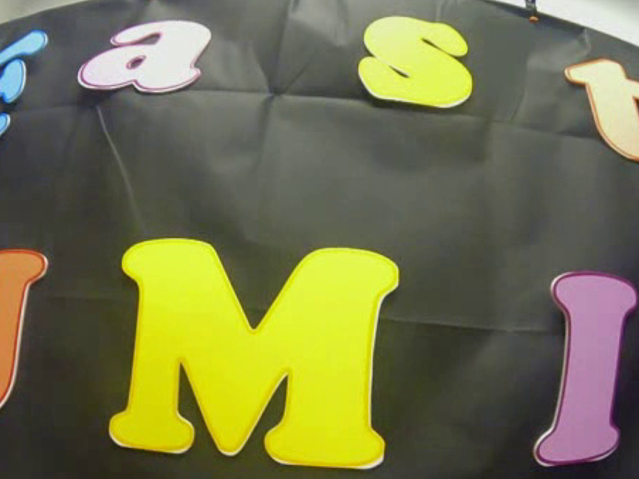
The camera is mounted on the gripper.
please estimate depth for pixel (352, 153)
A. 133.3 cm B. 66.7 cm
B.
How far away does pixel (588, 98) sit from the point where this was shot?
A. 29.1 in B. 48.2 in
A.
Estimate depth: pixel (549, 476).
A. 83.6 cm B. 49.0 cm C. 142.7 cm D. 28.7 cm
B.
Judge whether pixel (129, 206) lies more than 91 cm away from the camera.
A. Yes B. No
B.
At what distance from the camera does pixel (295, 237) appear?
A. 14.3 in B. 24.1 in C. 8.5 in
B.
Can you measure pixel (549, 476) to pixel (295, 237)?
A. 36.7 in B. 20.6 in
B.
